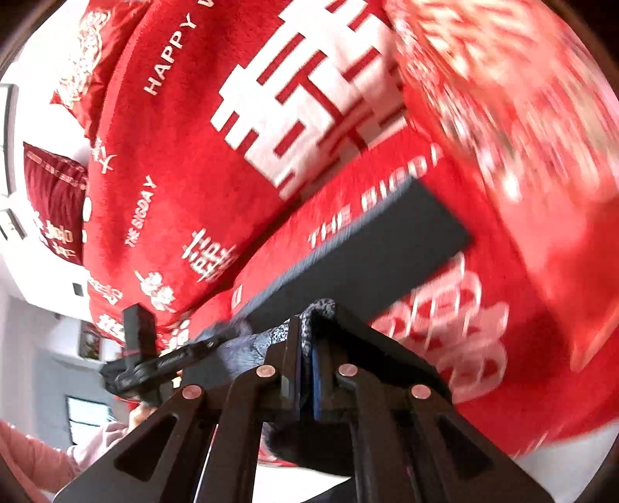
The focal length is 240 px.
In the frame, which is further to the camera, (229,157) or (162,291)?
(162,291)

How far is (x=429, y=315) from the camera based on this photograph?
21.3cm

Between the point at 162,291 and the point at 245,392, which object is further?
the point at 162,291

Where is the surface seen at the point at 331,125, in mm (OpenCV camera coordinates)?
(41, -211, 325)

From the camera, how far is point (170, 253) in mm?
575

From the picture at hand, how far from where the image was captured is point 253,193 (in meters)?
0.426

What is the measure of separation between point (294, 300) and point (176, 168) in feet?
1.186

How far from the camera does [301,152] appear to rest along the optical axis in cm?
36.1

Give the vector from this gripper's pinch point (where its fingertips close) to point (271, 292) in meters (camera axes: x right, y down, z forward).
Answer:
(-0.061, 0.017, 0.291)

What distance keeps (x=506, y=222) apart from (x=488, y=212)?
0.089 feet

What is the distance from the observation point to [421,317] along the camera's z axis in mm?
218

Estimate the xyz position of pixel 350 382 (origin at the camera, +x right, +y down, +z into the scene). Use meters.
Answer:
(0.015, 0.040, 0.072)

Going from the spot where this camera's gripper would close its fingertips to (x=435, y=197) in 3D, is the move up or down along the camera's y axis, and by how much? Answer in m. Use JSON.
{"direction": "up", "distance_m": 0.113}

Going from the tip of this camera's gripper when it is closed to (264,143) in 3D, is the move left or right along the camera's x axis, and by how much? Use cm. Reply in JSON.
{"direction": "left", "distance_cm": 6.7}

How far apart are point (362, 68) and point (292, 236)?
325 mm

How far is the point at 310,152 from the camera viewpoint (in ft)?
1.183

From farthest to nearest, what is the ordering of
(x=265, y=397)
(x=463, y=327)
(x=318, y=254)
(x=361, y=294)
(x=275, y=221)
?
(x=275, y=221)
(x=318, y=254)
(x=361, y=294)
(x=463, y=327)
(x=265, y=397)

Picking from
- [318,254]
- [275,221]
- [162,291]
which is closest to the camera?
[318,254]

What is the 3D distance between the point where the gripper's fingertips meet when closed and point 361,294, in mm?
169

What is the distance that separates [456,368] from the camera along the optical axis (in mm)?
174

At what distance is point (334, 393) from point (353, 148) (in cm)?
39.7

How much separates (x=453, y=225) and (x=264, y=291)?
1.101 ft

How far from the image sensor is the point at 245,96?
0.313 meters

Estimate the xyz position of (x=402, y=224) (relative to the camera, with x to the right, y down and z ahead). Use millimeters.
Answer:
(118, -45, 269)

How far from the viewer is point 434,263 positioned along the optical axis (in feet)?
0.738

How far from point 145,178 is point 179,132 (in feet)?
0.522

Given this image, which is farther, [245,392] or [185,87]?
[185,87]
